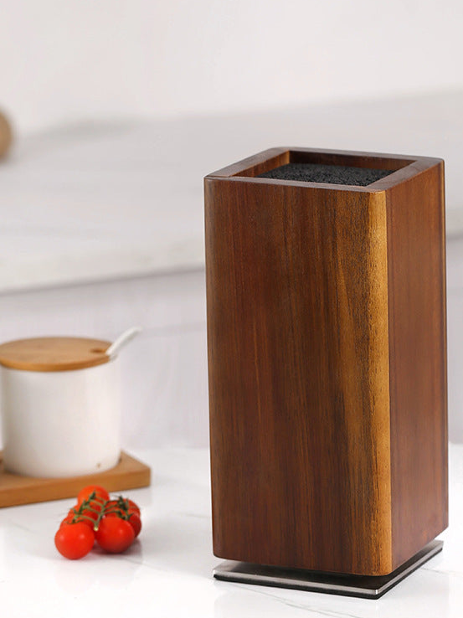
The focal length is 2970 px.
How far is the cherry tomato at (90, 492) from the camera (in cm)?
188.7
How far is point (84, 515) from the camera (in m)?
1.863
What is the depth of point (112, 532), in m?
1.854
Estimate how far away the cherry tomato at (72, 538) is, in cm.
184.7
